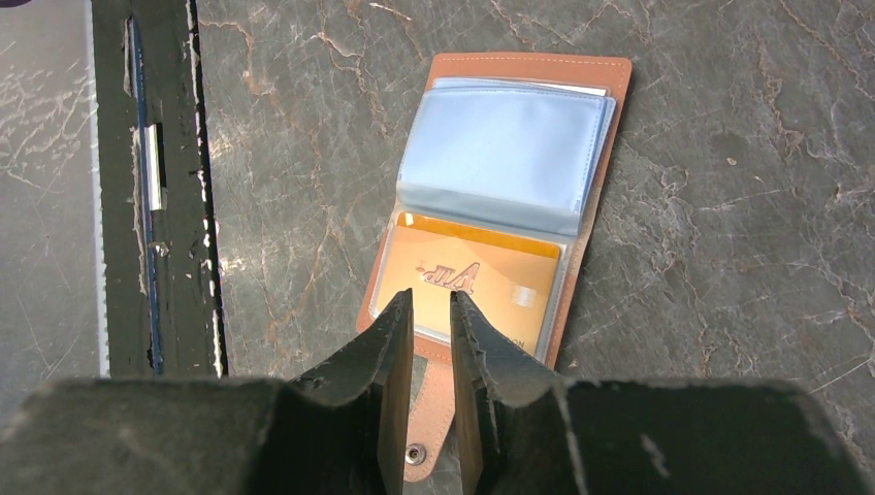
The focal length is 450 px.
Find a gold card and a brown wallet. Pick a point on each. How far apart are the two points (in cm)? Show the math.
Gold card: at (448, 255), depth ≈ 22.0 cm
Brown wallet: at (536, 67), depth ≈ 21.4 cm
Gap across the image ≈ 10.0 cm
Depth gap = 22.0 − 21.4 = 0.6 cm
Total distance = √(gap across the image² + depth gap²) = √(10.0² + 0.6²) = 10.0 cm
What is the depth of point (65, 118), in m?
0.394
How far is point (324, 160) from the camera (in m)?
0.273
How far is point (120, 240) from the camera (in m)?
0.345
